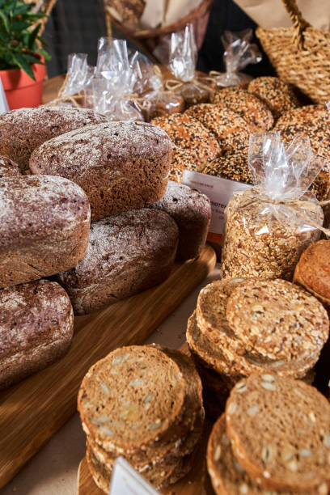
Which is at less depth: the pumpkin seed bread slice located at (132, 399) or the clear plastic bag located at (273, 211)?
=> the pumpkin seed bread slice
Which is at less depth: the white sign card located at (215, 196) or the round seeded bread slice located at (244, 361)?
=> the round seeded bread slice
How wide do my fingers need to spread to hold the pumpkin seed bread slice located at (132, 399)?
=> 9.1 centimetres
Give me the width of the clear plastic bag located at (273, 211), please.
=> 10.7 centimetres
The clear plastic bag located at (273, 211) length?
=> 15.7 centimetres
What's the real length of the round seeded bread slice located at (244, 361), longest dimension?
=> 10.5 centimetres
